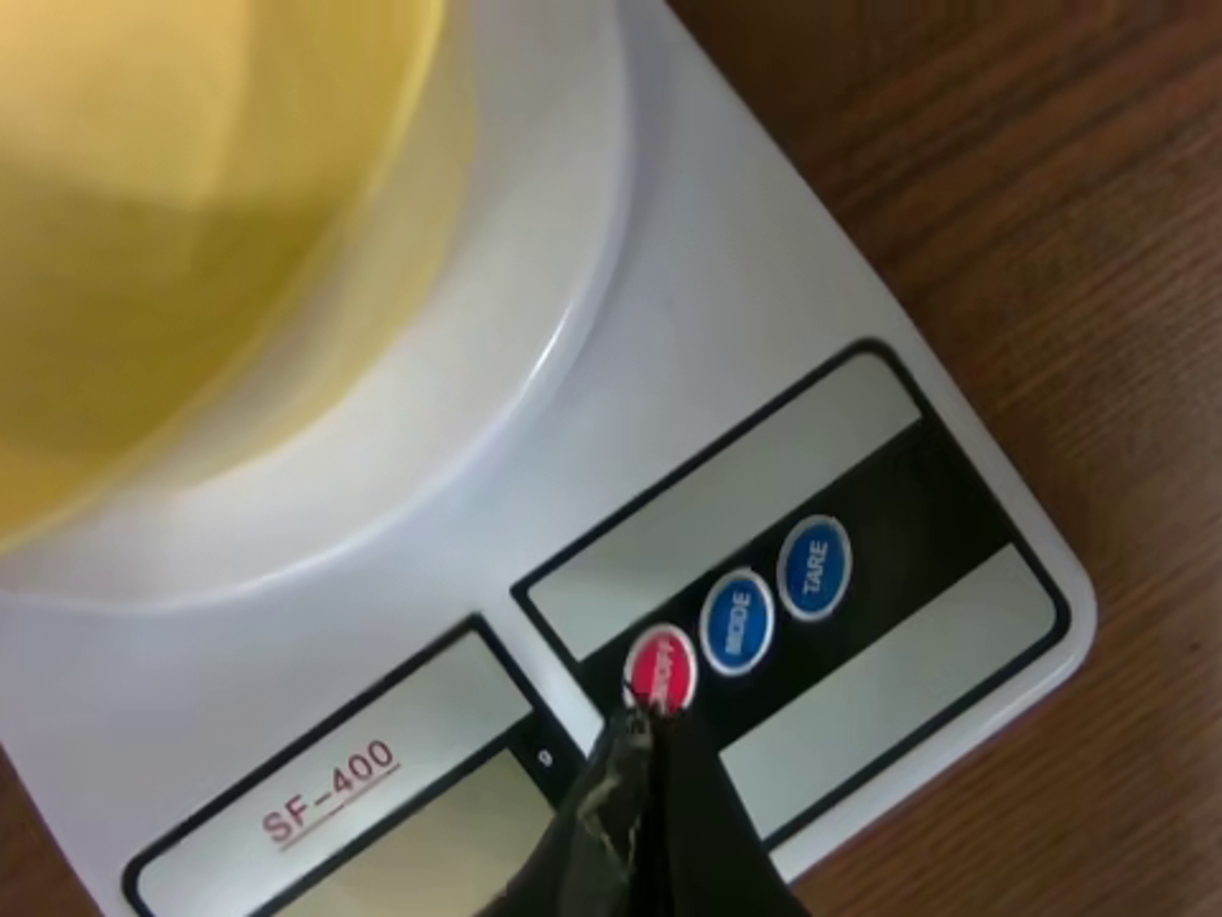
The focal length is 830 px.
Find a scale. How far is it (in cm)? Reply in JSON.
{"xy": [711, 513], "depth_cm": 12.6}
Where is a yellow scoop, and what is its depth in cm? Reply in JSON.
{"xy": [123, 151], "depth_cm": 11.6}
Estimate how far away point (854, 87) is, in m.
0.154
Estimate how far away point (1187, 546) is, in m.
0.143
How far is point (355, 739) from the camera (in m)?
0.125
